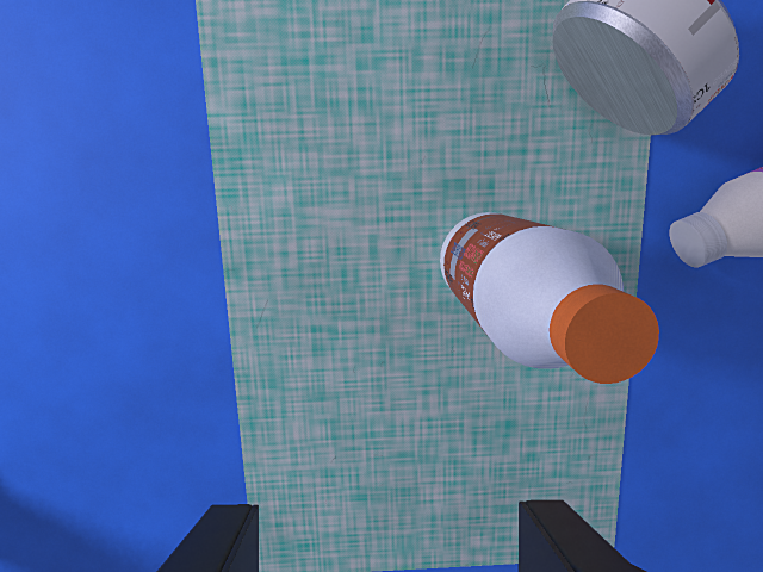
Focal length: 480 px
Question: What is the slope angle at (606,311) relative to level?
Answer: 0°.

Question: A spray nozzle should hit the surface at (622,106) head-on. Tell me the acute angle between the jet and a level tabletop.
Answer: 0°.

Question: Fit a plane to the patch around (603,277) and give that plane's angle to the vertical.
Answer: 27°.

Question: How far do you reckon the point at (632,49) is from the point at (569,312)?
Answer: 0.138 m.

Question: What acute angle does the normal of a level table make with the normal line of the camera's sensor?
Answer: 13°.

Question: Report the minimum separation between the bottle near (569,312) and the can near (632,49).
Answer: 0.075 m.

